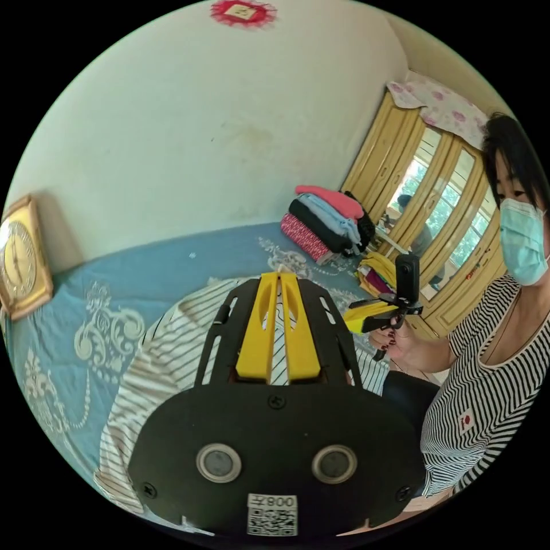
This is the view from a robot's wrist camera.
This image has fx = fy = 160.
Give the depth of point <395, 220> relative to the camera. ~51 inches
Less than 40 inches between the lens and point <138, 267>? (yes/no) yes
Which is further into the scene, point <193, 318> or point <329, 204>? point <329, 204>
